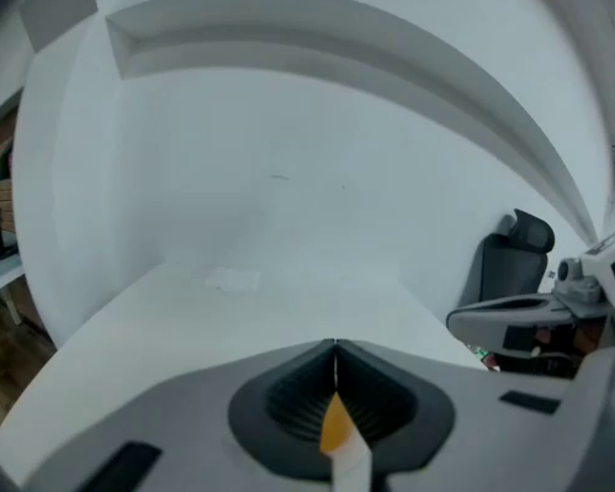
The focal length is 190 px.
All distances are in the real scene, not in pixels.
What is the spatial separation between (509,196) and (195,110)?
1232 mm

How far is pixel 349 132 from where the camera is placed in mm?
449

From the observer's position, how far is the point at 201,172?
45.6cm

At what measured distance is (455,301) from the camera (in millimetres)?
687

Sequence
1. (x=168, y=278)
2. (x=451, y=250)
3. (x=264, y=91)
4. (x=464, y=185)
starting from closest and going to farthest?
(x=264, y=91)
(x=168, y=278)
(x=464, y=185)
(x=451, y=250)

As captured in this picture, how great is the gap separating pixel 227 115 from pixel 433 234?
73.6cm

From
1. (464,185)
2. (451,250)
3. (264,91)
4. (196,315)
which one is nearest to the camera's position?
(196,315)

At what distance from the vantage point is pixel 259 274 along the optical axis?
0.541 metres

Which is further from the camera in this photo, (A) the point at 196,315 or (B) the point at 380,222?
(B) the point at 380,222

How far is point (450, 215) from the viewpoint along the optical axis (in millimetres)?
546

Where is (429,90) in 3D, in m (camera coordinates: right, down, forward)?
(0.364, -0.503, 0.407)

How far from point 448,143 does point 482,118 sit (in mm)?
237

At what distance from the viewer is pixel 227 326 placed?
340mm

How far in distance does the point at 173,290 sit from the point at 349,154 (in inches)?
22.35

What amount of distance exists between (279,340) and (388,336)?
228 mm

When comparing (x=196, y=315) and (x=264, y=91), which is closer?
(x=196, y=315)

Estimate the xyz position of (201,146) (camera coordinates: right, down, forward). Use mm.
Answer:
(-285, -259, 436)

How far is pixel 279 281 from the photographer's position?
52.2cm

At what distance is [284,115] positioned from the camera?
1.403ft

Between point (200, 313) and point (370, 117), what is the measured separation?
636 millimetres

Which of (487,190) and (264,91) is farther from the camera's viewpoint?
(487,190)

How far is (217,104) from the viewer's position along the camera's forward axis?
405mm

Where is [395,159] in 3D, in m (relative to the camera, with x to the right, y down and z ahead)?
(0.250, -0.258, 0.478)
